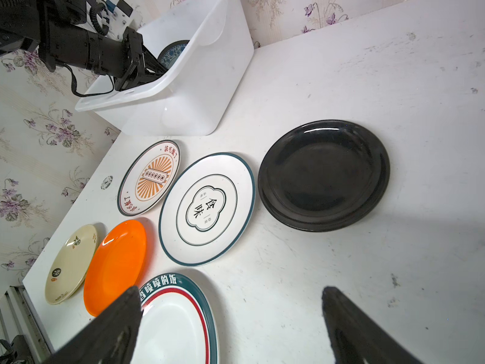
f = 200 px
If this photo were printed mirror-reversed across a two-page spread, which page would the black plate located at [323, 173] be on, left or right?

left

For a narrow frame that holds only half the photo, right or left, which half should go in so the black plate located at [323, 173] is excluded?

left

